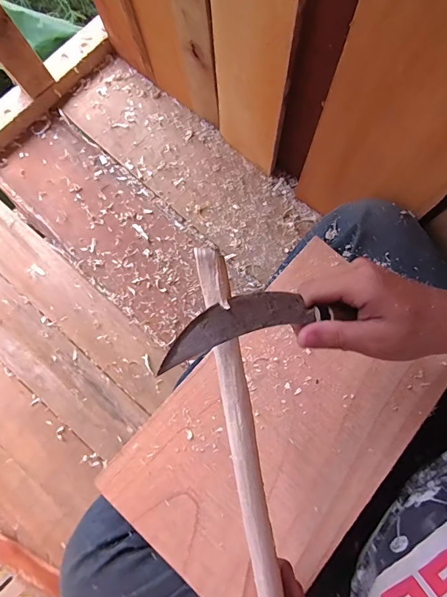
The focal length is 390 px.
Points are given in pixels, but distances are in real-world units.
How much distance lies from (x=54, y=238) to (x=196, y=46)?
37.9 cm

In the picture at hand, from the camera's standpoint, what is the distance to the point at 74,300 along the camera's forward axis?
0.651 metres

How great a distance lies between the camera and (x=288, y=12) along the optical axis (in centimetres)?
33.9

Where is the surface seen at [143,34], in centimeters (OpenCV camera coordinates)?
(-11.9, -39.7, 56.5)

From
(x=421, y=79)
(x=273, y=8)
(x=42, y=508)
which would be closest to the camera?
(x=421, y=79)

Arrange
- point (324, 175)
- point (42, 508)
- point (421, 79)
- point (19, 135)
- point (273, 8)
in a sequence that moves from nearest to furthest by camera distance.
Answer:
1. point (421, 79)
2. point (273, 8)
3. point (324, 175)
4. point (42, 508)
5. point (19, 135)

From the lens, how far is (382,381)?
39.4 cm

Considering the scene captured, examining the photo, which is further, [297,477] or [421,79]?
[297,477]

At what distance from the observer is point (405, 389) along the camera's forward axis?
15.39 inches

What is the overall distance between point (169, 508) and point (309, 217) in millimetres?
465

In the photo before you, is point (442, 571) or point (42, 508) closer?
point (442, 571)

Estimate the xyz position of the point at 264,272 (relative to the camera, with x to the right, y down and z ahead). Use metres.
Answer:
(0.069, -0.045, 0.636)

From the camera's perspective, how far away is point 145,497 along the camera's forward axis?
377mm

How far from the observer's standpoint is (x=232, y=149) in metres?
0.669

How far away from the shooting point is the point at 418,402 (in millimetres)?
388

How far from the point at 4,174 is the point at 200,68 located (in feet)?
1.288

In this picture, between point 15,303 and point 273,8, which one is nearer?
point 273,8

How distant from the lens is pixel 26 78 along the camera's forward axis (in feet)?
2.035

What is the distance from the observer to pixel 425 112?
0.329 m

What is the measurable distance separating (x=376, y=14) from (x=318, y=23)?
75 mm

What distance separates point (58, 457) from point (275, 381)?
16.01 inches

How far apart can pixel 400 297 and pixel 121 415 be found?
0.494m

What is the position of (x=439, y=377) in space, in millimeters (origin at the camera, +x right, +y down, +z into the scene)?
(220, 79, 388)
